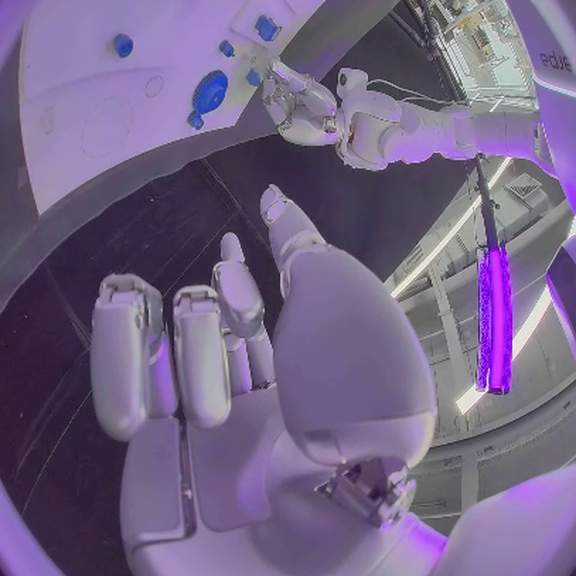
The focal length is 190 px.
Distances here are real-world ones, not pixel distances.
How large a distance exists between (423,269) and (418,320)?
610 millimetres

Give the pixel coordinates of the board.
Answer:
(121, 92)

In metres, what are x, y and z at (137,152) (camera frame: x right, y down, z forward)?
(-0.204, -0.145, 0.184)

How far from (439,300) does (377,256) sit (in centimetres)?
166.6

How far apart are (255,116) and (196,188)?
1.799ft

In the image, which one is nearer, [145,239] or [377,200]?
[145,239]

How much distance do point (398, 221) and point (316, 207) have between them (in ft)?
1.86

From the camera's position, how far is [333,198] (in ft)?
3.28

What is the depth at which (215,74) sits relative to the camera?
0.19 metres

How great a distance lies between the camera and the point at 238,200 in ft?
3.21

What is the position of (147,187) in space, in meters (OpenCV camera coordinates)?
(-0.594, -0.333, 0.630)

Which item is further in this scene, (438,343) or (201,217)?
(438,343)

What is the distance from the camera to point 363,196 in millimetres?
1004

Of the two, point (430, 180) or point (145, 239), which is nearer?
point (145, 239)

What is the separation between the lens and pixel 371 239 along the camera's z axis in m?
1.12

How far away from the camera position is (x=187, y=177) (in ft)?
2.62

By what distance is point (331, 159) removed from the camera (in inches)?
35.29

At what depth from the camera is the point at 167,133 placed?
212mm
